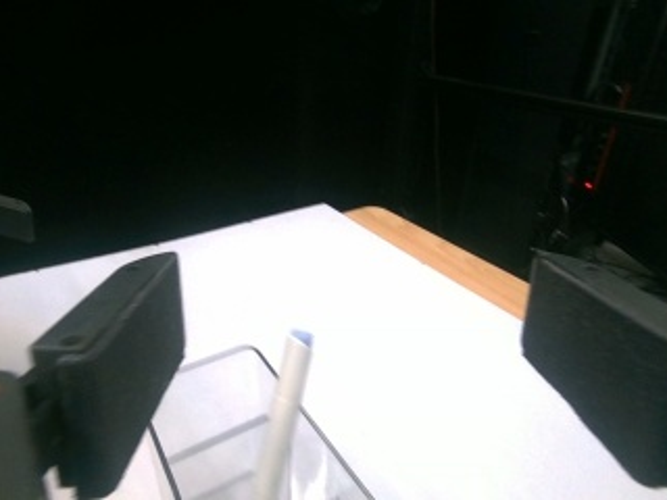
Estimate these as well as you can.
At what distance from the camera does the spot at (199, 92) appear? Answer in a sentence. It's roughly 90.4 cm from the lens.
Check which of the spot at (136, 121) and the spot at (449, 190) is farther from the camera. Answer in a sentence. The spot at (449, 190) sits farther back.
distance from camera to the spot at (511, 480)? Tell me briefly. Somewhere near 29.6 cm.
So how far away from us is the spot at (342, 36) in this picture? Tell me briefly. Approximately 115.9 cm.
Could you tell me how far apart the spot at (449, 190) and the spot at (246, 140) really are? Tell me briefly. Around 95.5 cm.
